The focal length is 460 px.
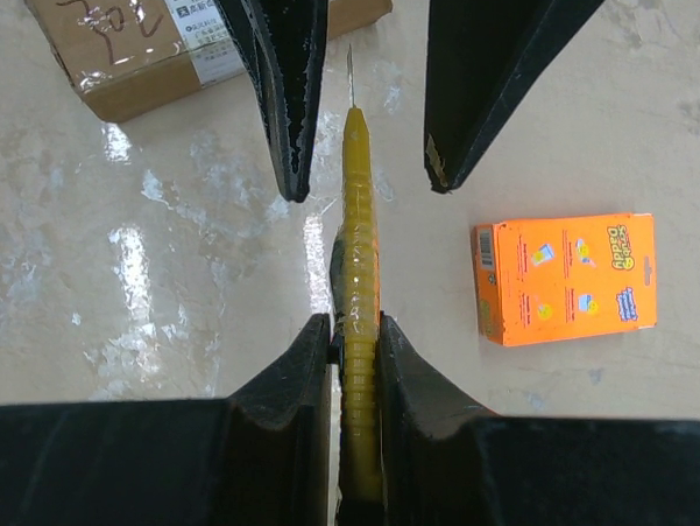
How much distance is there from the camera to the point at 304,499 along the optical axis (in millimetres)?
63

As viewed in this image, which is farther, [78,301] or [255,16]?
[78,301]

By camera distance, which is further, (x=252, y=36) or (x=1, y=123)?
(x=1, y=123)

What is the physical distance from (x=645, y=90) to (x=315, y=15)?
48.7 cm

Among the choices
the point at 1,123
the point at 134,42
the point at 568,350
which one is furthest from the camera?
the point at 568,350

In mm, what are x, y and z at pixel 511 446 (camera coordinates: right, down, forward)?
(11, 13, 32)

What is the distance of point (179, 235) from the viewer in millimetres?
369

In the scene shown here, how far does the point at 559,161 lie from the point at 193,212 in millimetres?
333

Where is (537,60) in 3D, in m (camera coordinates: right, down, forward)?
(0.039, -0.042, 0.094)

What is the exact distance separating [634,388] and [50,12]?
1.875 feet

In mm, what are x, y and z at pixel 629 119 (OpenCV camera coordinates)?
(273, -140, 440)

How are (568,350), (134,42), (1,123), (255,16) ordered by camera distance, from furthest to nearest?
1. (568,350)
2. (1,123)
3. (134,42)
4. (255,16)

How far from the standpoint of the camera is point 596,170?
0.435 meters

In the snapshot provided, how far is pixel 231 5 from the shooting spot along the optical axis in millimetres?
102

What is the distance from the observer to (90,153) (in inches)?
14.00

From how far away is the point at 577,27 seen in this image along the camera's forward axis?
8.9 cm

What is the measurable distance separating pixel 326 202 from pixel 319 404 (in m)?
0.314

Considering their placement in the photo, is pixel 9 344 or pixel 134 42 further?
pixel 9 344

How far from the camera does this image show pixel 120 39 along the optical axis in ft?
0.956

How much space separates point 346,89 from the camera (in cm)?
39.0

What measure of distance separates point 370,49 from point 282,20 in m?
0.347

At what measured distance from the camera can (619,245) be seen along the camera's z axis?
1.290 feet

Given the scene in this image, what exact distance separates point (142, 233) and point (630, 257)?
412 mm
